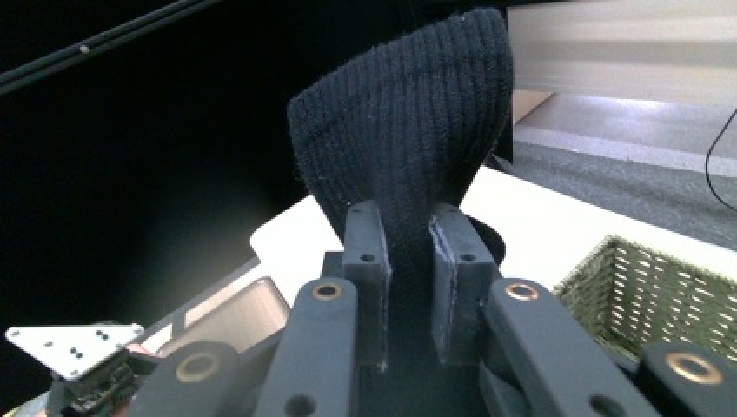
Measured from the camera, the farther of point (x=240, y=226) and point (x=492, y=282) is point (x=240, y=226).
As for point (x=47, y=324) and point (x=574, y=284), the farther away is point (x=47, y=324).
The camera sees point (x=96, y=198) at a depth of 111 cm.
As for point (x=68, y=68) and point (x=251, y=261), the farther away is point (x=251, y=261).
